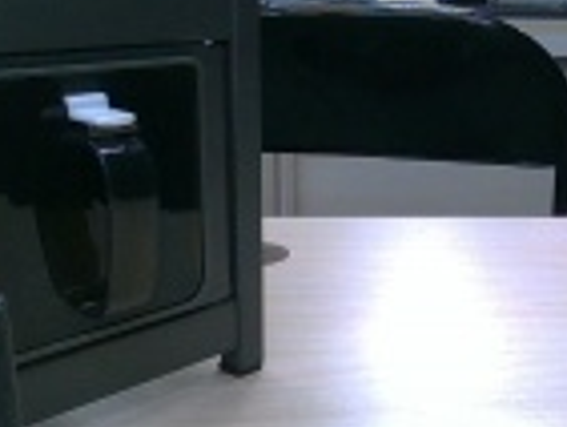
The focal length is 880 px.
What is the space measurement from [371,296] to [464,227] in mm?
150

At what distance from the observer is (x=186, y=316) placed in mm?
280

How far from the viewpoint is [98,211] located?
23.3cm

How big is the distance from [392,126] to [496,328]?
0.681m

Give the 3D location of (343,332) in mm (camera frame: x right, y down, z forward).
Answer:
(25, 48, 353)

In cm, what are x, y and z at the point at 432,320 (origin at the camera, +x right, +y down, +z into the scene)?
(6.3, 4.5, 36.2)

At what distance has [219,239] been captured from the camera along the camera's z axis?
28.3cm

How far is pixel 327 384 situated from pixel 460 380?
0.047 meters

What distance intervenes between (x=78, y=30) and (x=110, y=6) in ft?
0.039

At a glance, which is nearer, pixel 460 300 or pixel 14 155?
pixel 14 155

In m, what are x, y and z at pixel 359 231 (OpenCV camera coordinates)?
(0.046, 0.011, 0.513)

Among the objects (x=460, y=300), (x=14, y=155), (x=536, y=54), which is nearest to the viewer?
(x=14, y=155)

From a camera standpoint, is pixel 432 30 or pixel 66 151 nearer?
pixel 66 151

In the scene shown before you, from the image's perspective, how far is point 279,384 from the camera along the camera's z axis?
304mm

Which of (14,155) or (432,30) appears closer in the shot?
(14,155)

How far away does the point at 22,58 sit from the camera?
0.744 ft

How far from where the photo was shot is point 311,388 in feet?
0.978

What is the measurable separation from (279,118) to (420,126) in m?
0.170

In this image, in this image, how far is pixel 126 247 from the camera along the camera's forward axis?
23.3 cm

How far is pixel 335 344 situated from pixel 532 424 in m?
0.094

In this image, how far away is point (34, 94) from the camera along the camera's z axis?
0.754 ft

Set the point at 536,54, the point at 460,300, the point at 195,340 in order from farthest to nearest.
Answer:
the point at 536,54 > the point at 460,300 > the point at 195,340

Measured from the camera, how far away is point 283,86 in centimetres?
103.9
